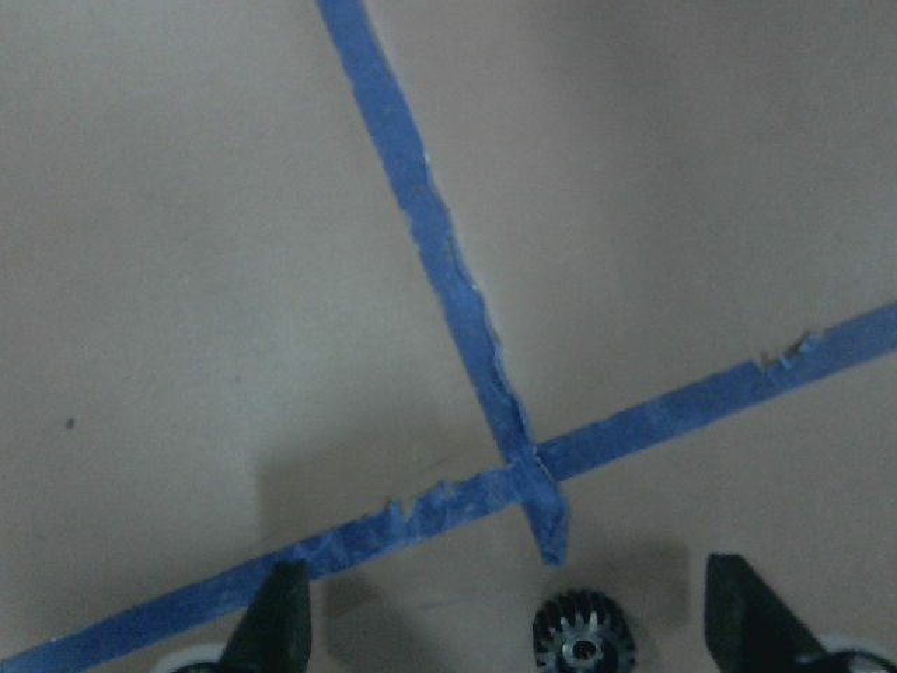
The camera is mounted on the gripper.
How far to the left or right of where the gripper is pointing is the bearing gear seen at 582,638, in cm?
=> right by 1.7 centimeters
i need the depth for the bearing gear seen at 582,638
Give it in cm.
=> 14.5 centimeters
